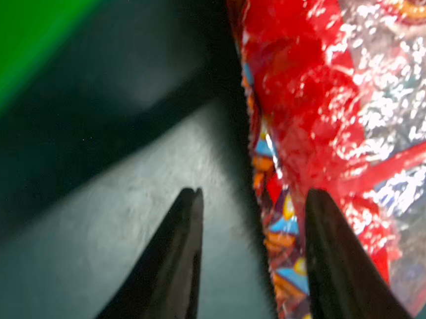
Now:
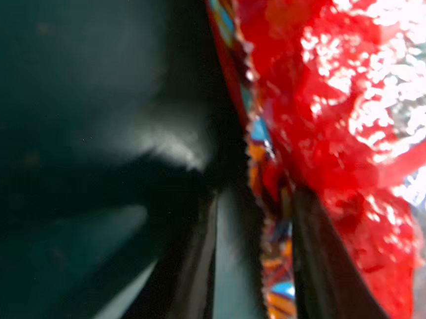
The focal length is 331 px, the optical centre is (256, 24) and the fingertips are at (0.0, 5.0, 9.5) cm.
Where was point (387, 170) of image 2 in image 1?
[360, 179]
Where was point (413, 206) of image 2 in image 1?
[381, 207]
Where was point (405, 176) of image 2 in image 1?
[374, 184]
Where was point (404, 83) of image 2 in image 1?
[372, 116]
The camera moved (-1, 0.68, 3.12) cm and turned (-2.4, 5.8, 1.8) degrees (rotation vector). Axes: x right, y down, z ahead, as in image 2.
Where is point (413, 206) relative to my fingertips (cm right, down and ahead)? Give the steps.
In image 1: (381, 207)
Lens distortion: small
With the camera's turn undone = (381, 207) rotated by (2.4, -5.8, -1.8) degrees = (347, 181)
Disparity in x = 347 - 413 = -66 px
Pixels from centre = 347 - 256 = 91 px
Depth = (focal length · move right - pixels from centre · move ahead) / disparity = (331 · (-1) - 91 · 3.12) / (-66) = (-331 - 283.92) / (-66) = -614.92 / (-66) = 9.3 cm
Right of the camera ≈ 4.4 cm
Down from the camera ≈ 4.8 cm
Offset = (right, down, depth) - fingertips = (4.4, 4.8, 9.3) - (0.0, 5.0, 9.5) = (4.4, -0.2, -0.2) cm
Would the fingertips close on that exact spot? maybe
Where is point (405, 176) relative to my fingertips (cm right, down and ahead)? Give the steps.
In image 1: (374, 184)
Lens distortion: small
With the camera's turn undone = (374, 184) rotated by (2.4, -5.8, -1.8) degrees = (340, 160)
Disparity in x = 340 - 405 = -65 px
Pixels from centre = 340 - 256 = 84 px
Depth = (focal length · move right - pixels from centre · move ahead) / disparity = (331 · (-1) - 84 · 3.12) / (-65) = (-331 - 262.08) / (-65) = -593.08 / (-65) = 9.1 cm
Right of the camera ≈ 4.1 cm
Down from the camera ≈ 3.9 cm
Offset = (right, down, depth) - fingertips = (4.1, 3.9, 9.1) - (0.0, 5.0, 9.5) = (4.1, -1.1, -0.4) cm
Would the fingertips close on that exact spot? maybe
